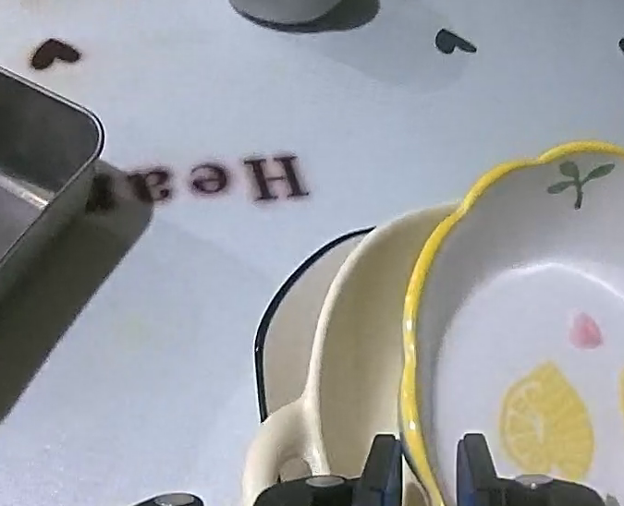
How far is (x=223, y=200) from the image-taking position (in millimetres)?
292

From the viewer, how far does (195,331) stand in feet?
0.832

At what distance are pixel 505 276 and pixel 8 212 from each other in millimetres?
197

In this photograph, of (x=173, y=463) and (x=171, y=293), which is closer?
(x=173, y=463)

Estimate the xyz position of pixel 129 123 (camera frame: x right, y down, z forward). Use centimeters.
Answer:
(-8.5, -6.0, 30.9)

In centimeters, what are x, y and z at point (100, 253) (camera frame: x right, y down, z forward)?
(-8.4, 0.0, 26.6)

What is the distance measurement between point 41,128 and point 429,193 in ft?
0.574

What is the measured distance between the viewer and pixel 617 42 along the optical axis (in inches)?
17.57

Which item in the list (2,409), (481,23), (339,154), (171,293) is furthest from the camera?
(481,23)

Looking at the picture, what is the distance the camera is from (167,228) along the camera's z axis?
0.916 ft

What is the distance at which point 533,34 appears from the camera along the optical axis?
1.389ft

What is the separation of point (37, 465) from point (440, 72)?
0.947 ft

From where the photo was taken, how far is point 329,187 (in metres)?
0.308

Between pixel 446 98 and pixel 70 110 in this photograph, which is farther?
pixel 446 98

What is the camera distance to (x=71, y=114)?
247mm

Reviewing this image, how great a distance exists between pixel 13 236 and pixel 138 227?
52 millimetres

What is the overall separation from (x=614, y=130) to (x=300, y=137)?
0.632 ft

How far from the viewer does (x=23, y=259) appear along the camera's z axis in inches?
8.88

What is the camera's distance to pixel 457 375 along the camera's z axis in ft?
0.595

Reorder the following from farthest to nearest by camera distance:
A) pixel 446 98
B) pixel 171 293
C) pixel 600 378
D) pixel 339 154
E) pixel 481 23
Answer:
pixel 481 23
pixel 446 98
pixel 339 154
pixel 171 293
pixel 600 378

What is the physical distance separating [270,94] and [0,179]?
137 millimetres

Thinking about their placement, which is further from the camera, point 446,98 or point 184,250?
point 446,98

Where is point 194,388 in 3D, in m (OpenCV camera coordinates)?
(-0.042, 0.047, 0.240)
